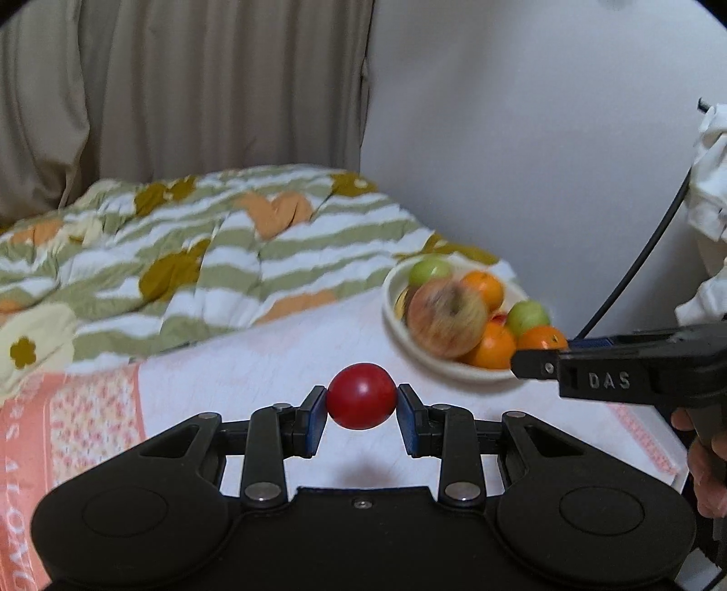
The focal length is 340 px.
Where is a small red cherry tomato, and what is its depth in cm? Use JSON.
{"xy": [362, 393], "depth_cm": 14.0}
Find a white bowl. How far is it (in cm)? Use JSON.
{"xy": [397, 280], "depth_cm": 39.7}
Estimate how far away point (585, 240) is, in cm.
69.5
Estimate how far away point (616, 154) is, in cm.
54.4
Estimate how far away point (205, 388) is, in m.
0.28
